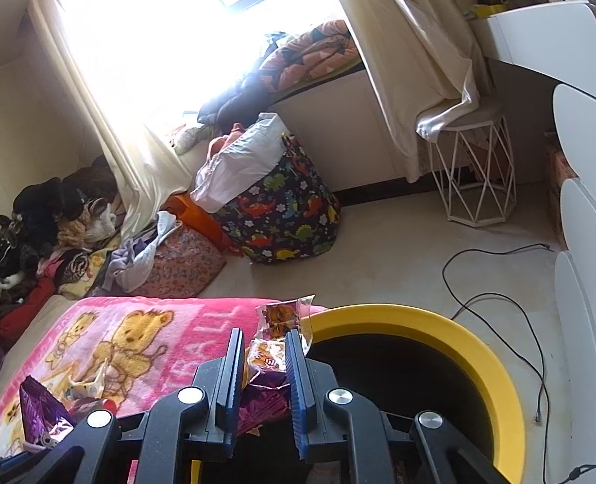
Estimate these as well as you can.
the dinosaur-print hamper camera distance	4.0 feet
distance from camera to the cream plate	no cream plate in this image
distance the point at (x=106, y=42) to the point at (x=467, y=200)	7.9 feet
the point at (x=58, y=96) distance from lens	5.9 feet
